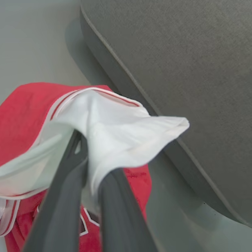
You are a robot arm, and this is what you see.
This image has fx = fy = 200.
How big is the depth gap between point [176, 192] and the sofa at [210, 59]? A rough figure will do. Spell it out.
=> twenty centimetres
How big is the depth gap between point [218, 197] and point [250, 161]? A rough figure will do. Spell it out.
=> seven centimetres
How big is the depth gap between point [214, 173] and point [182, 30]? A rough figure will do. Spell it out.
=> seven centimetres
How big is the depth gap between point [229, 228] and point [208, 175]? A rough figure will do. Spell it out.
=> sixteen centimetres
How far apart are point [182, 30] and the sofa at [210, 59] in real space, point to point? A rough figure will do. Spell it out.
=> five centimetres
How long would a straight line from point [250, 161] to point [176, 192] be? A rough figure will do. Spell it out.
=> twenty-one centimetres
